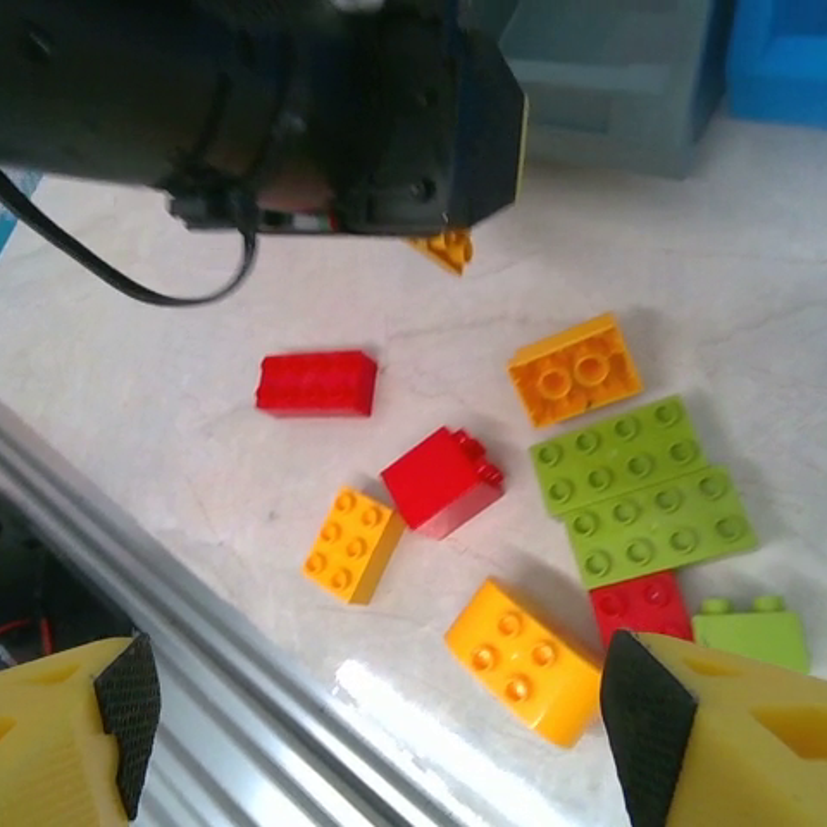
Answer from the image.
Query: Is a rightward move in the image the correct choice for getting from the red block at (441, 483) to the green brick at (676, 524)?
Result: Yes.
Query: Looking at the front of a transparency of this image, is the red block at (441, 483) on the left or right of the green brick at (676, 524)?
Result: Left.
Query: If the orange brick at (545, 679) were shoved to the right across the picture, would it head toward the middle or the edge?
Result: The edge.
